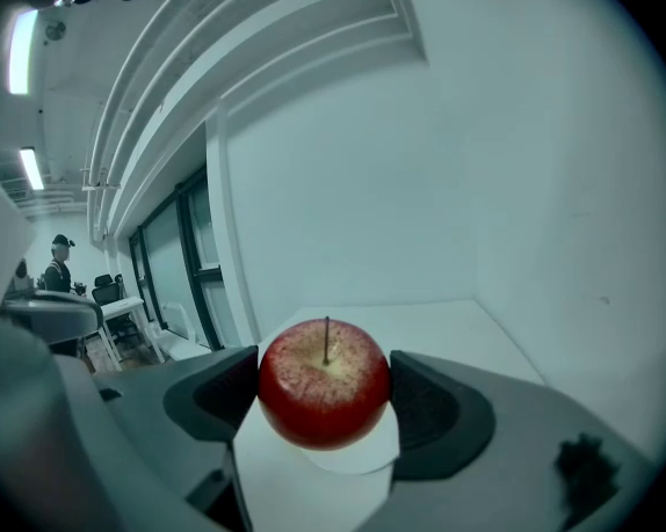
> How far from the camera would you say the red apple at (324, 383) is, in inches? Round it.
Its depth is about 3in.
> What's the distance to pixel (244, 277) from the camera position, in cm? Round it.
About 75cm.
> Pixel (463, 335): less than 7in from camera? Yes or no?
no
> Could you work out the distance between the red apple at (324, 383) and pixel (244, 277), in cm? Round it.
~79cm
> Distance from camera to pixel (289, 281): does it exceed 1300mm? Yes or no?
no
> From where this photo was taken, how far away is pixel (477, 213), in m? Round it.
It's about 0.41m away.
